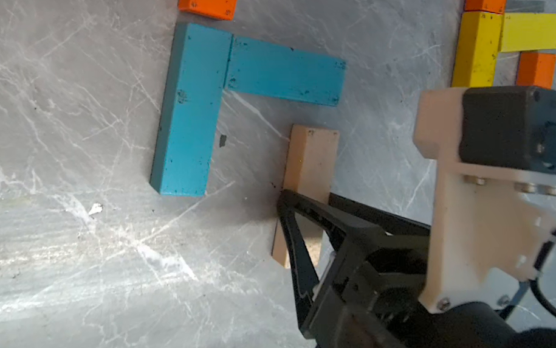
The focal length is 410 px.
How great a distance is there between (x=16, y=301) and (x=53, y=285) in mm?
20

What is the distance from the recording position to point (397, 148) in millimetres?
360

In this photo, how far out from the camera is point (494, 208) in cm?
20.9

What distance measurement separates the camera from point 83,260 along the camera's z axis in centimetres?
21.7

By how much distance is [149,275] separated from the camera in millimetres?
247

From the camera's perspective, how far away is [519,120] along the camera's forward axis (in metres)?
0.190

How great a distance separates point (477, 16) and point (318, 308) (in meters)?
0.257

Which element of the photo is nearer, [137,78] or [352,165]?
[137,78]

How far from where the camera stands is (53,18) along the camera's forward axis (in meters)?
0.171

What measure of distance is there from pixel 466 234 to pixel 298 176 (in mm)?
100

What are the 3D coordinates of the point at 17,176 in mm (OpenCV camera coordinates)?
(-129, 3, 181)

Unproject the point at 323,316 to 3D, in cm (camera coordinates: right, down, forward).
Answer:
(1.8, 6.3, 22.9)

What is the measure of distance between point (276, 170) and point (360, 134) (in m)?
0.078

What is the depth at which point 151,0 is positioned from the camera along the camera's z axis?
0.201m

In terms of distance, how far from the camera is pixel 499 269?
0.720 ft

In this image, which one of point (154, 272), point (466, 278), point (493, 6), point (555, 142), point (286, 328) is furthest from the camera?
point (493, 6)

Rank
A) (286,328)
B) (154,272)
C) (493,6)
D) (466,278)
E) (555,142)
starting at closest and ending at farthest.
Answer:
(555,142)
(466,278)
(154,272)
(286,328)
(493,6)

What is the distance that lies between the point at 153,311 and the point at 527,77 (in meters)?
0.375

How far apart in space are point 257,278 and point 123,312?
0.097 m

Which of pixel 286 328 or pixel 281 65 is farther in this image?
pixel 286 328

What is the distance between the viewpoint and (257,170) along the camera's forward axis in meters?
0.278

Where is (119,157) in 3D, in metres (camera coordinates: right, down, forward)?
(-0.087, -0.007, 0.214)

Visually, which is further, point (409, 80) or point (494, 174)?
point (409, 80)
